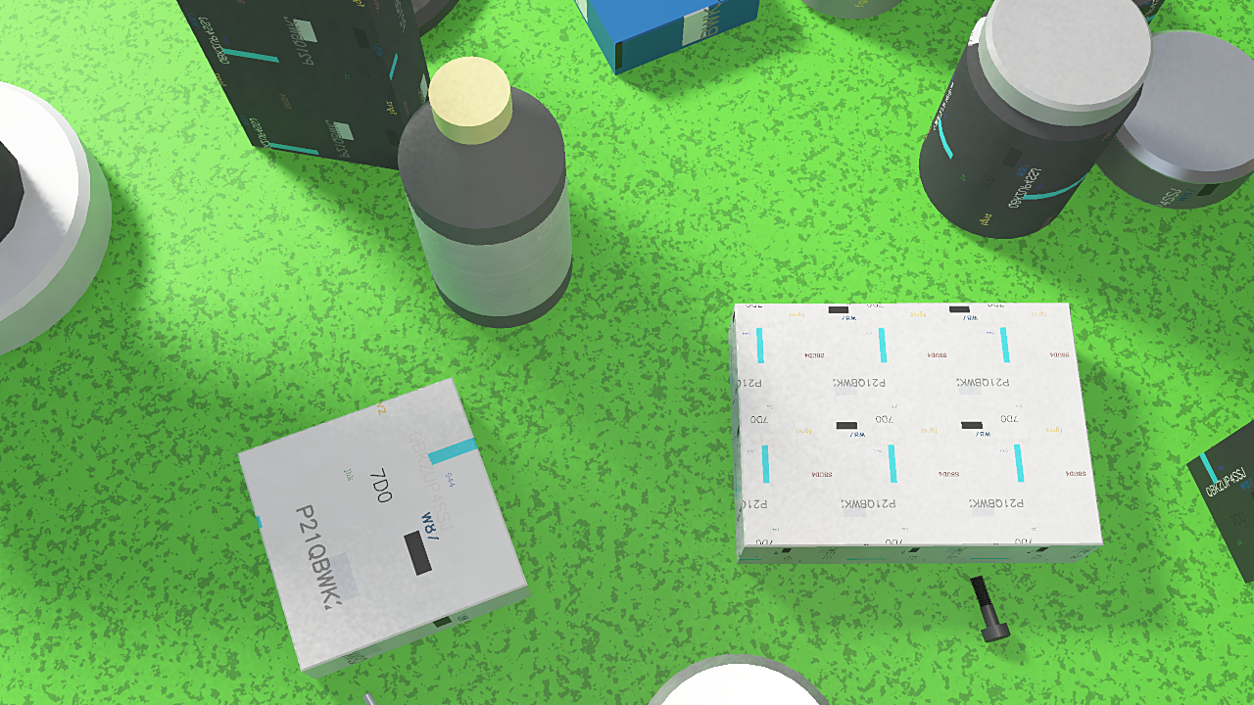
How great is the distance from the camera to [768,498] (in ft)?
1.750

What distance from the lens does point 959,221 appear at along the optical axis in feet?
2.000

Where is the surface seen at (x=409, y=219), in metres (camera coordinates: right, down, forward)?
(-0.106, -0.064, 0.619)

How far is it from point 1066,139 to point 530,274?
231mm

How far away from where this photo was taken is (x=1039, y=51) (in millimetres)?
518

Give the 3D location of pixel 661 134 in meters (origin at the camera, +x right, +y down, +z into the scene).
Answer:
(0.017, -0.109, 0.638)

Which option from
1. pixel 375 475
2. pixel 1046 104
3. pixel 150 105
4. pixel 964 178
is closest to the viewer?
pixel 1046 104

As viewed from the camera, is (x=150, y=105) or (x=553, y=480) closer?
(x=553, y=480)

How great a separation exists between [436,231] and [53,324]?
8.18 inches

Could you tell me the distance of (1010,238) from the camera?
0.612 metres

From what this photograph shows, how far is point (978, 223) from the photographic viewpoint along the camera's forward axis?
1.978ft

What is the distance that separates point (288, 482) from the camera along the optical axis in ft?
1.785

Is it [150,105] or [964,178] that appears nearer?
[964,178]

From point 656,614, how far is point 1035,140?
0.839ft

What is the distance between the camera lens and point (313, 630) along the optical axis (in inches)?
20.55

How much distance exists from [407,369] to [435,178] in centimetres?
12.6

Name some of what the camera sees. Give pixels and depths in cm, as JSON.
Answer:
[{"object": "jar", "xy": [1033, 111], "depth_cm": 51.8}]

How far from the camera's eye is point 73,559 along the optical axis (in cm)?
55.9
